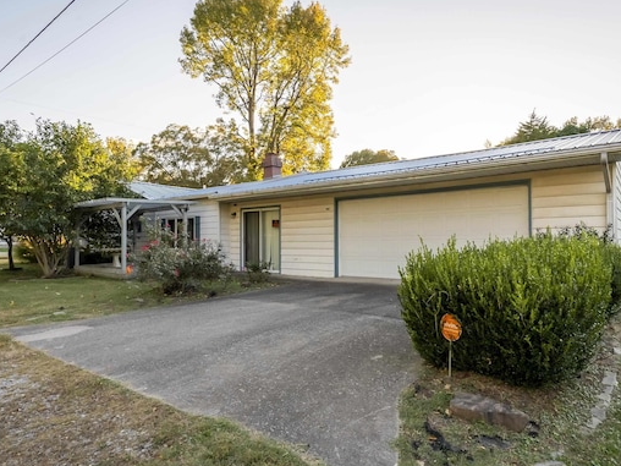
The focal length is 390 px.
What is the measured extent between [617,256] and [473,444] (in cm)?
391

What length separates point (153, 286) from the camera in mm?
9206

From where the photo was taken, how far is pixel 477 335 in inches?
117

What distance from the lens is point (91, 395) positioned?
3.23 m

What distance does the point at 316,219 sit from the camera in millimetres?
10565

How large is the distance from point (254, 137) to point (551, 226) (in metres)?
17.4

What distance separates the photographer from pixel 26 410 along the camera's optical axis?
3037 millimetres

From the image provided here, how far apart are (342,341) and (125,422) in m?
2.38

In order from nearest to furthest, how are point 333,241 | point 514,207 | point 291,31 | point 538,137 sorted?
point 514,207
point 333,241
point 291,31
point 538,137

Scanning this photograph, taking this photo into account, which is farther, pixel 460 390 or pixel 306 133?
pixel 306 133

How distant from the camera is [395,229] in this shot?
360 inches

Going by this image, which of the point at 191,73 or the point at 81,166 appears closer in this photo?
the point at 81,166

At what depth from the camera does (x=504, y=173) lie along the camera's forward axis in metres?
7.24

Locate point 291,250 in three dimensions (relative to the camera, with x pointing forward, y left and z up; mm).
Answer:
(11175, 524, -488)

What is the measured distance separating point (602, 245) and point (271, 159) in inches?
513

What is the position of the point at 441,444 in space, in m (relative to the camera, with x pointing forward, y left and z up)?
(2.29, -0.79, -1.26)

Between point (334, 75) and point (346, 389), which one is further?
point (334, 75)

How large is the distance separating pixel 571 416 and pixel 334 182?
674 cm

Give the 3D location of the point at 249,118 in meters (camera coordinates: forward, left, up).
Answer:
(21.79, 3.34, 6.43)

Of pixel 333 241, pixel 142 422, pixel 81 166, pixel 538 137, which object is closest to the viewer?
pixel 142 422

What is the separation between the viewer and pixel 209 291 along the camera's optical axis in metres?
8.41

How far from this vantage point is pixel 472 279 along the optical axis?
2.95 metres

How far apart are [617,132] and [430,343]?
23.6 ft
